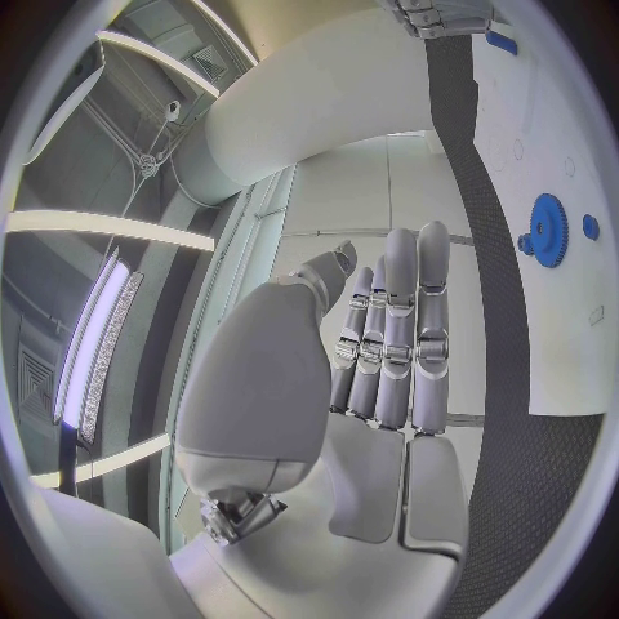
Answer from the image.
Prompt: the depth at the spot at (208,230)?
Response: 1.750 meters

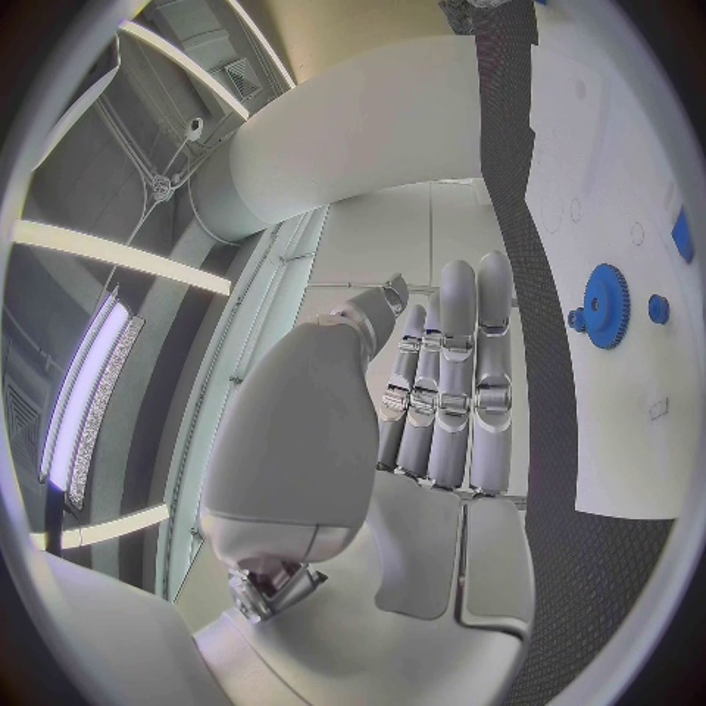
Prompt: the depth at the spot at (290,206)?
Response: 1.397 meters

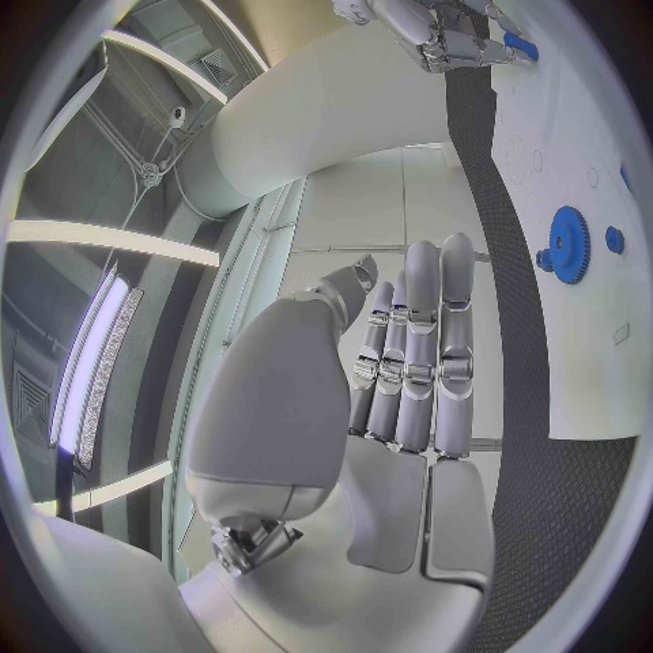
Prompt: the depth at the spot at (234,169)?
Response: 1.219 meters

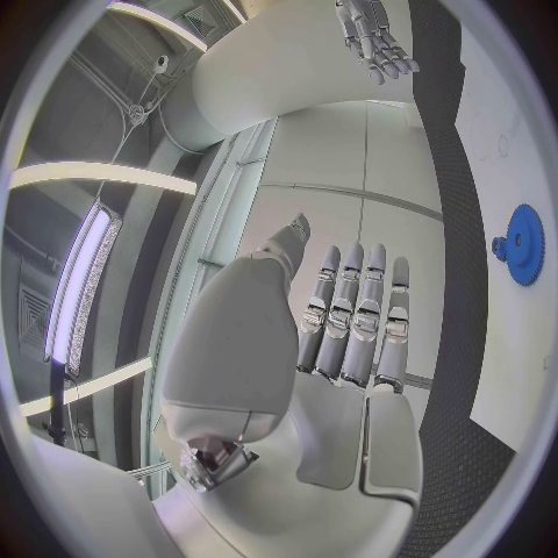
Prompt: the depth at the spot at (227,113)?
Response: 1.119 meters

